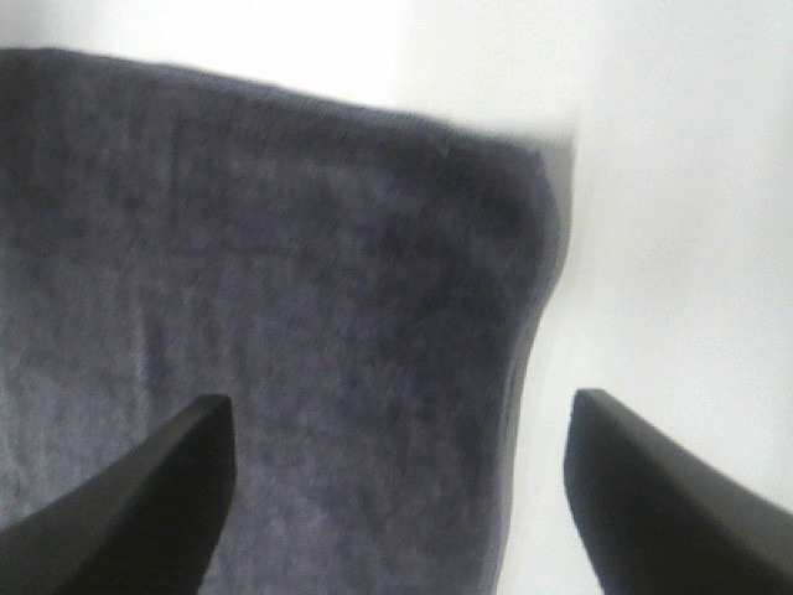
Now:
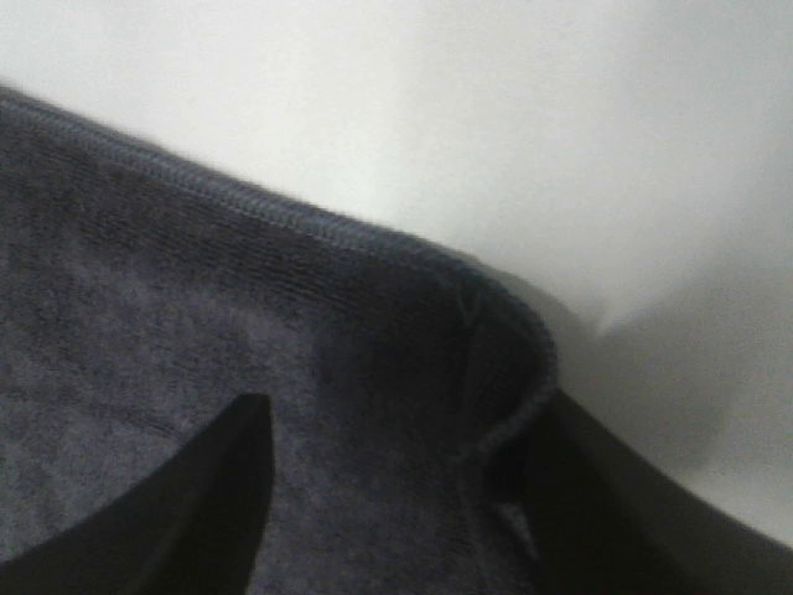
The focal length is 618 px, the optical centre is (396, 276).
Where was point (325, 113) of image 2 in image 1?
[354, 58]
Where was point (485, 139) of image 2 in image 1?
[428, 59]
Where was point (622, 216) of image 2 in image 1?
[493, 85]
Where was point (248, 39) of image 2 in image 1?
[316, 28]
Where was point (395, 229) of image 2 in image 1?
[391, 112]
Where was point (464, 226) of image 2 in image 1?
[423, 103]
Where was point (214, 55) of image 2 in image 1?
[299, 38]
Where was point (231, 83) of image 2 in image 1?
[307, 51]
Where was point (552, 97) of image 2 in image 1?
[455, 34]
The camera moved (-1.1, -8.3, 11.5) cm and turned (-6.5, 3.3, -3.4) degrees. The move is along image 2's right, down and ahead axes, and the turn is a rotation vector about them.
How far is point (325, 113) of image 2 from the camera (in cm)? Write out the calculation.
Match in image 1: (354, 58)
Lens distortion: small
Without the rotation = (354, 58) rotated by (6.5, -3.3, 3.4) degrees = (331, -29)
Disparity in y = -29 - 113 = -142 px
Pixels from centre = -29 - 276 = -305 px
Depth = (focal length × move down - pixels from centre × move ahead) / disparity = (618 × (-8.3) - (-305) × 11.5) / (-142) = (-5129.4 - (-3507.5)) / (-142) = -1621.9 / (-142) = 11.4 cm
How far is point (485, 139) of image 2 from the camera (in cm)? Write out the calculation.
Match in image 1: (428, 59)
Lens distortion: small
Without the rotation = (428, 59) rotated by (6.5, -3.3, 3.4) degrees = (409, -21)
Disparity in y = -21 - 139 = -160 px
Pixels from centre = -21 - 276 = -297 px
Depth = (focal length × move down - pixels from centre × move ahead) / disparity = (618 × (-8.3) - (-297) × 11.5) / (-160) = (-5129.4 - (-3415.5)) / (-160) = -1713.9 / (-160) = 10.7 cm
